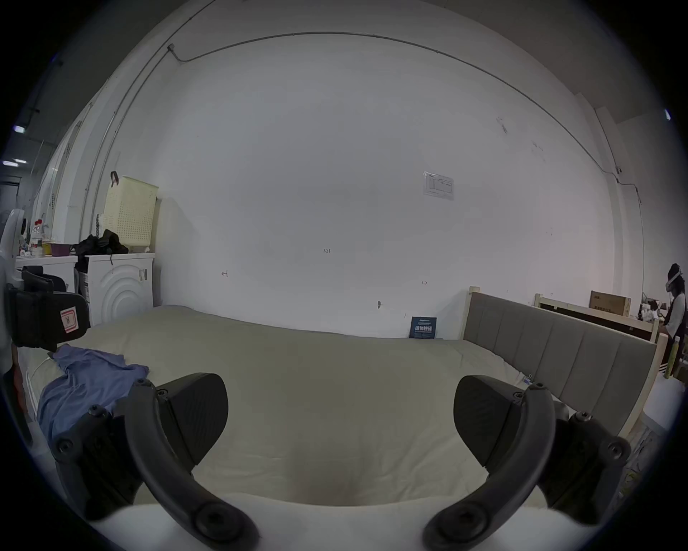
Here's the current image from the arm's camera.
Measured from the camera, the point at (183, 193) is 1.111 metres away.
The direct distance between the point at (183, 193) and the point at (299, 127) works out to 0.965 metres.
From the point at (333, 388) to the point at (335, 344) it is 0.385 metres.
